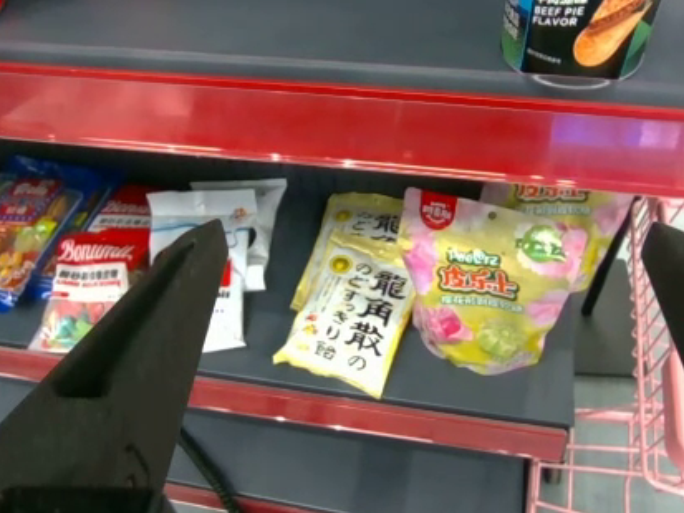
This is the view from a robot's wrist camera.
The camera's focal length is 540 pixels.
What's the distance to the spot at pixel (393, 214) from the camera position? around 71.3 cm
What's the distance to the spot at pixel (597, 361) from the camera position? around 106.6 cm
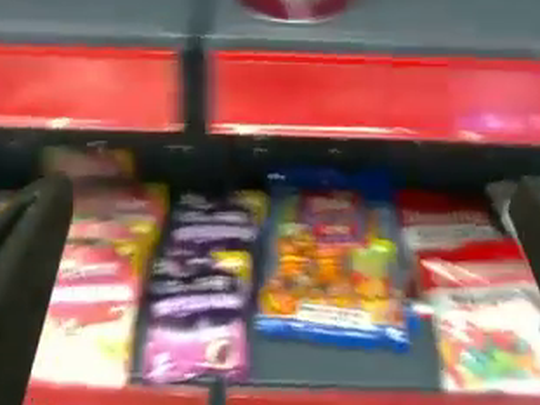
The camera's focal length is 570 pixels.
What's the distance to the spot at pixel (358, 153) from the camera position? around 74.0 cm
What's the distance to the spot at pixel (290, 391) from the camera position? around 57.3 cm
